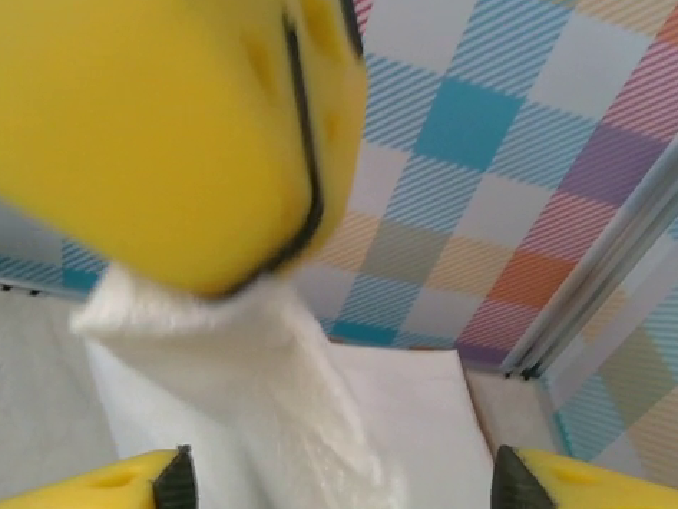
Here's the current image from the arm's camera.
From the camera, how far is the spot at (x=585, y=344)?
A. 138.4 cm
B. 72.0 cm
B.
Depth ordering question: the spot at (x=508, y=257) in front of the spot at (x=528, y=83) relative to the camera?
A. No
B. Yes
A.
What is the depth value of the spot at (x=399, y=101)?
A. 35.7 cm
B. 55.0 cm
B.
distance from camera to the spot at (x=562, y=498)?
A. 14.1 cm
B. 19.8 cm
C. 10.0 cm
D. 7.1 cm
D.
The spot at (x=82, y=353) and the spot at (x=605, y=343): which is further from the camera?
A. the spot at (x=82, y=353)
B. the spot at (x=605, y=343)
B.
